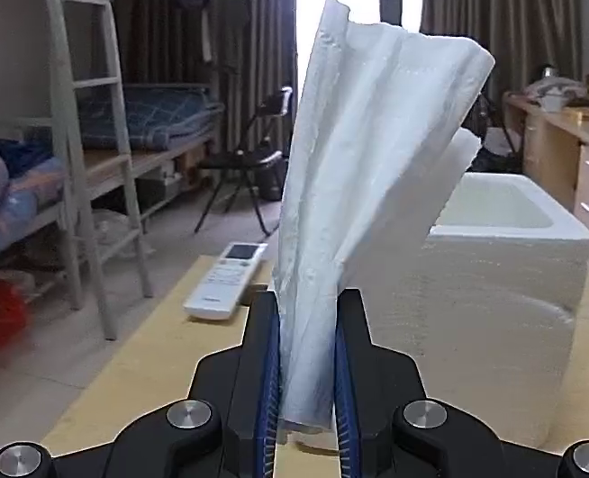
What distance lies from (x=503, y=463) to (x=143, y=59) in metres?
4.10

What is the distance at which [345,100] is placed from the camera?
132 millimetres

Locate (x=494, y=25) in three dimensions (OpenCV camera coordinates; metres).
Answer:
(1.335, -1.383, 3.306)

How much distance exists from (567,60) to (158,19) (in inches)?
113.69

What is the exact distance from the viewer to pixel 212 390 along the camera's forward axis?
3.76 inches

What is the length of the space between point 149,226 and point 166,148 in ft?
1.47

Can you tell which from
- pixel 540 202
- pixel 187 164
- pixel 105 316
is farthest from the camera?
pixel 187 164

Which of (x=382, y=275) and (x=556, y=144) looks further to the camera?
(x=556, y=144)

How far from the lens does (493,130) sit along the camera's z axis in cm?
300.8

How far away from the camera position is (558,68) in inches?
129.55

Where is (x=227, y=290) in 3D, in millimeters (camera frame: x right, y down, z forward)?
(-68, 53, 562)

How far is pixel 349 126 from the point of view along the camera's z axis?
0.421 ft

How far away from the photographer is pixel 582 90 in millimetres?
2596

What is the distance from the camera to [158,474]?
71 mm

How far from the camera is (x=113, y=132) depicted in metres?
2.94

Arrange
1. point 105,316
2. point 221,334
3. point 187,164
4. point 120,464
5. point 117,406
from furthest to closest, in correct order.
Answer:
point 187,164 > point 105,316 > point 221,334 > point 117,406 > point 120,464

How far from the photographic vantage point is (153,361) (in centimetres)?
46.4

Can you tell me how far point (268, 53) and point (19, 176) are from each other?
2366mm

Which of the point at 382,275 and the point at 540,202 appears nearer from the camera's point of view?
the point at 382,275

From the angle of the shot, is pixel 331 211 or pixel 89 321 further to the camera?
pixel 89 321

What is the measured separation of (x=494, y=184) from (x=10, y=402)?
5.066 feet

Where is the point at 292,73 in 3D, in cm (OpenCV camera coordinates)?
(-1.7, -113.1, 368.9)

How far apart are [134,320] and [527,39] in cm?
298.2
